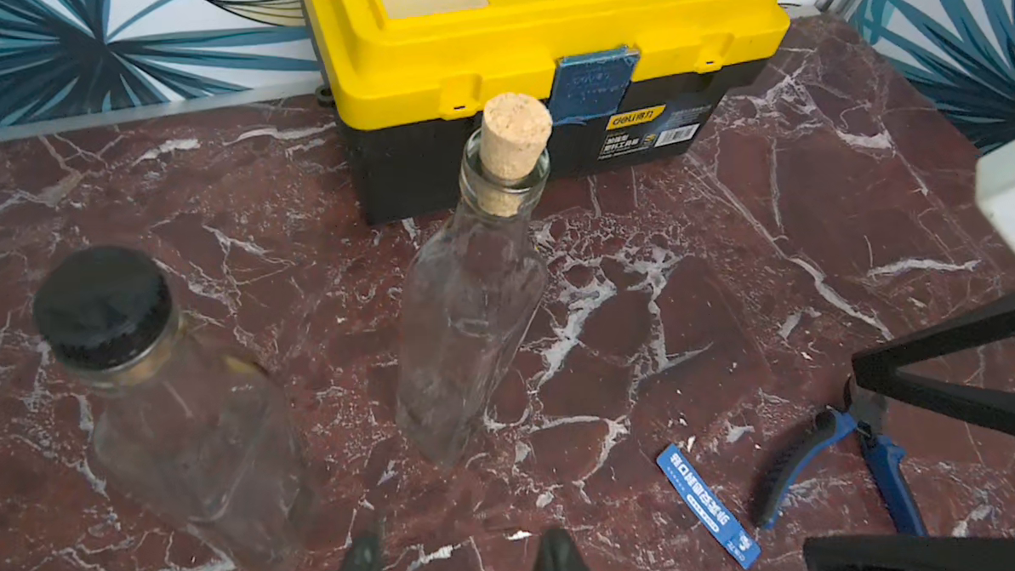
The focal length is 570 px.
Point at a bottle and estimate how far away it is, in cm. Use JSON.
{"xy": [475, 281], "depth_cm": 22.9}
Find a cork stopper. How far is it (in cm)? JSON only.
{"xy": [515, 114], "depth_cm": 18.4}
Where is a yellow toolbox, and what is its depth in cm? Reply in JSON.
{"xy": [600, 4], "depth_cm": 39.1}
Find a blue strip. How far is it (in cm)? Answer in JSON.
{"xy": [691, 487], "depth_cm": 40.0}
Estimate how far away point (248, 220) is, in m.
0.48
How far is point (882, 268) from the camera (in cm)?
53.1
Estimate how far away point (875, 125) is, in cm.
64.4
